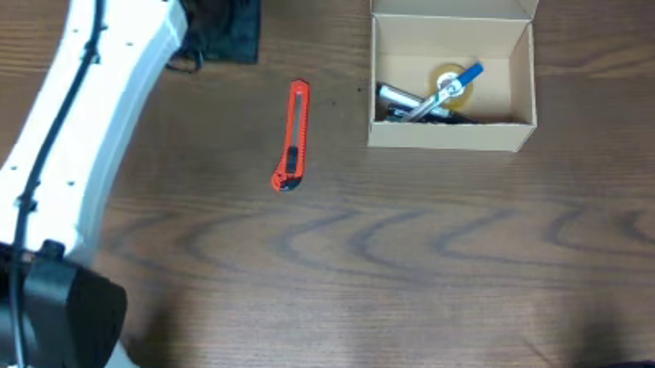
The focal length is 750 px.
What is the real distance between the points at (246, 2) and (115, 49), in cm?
22.4
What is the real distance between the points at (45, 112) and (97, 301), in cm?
11.8
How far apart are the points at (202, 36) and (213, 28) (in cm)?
1.3
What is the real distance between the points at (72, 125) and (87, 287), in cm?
9.4
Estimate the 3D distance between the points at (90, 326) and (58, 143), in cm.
11.3
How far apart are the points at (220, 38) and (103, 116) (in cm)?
22.1
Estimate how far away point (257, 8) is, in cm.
66.5
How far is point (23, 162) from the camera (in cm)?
43.1
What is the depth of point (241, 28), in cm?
66.2
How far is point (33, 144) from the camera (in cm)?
43.5
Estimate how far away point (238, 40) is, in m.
0.661
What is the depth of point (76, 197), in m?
0.428
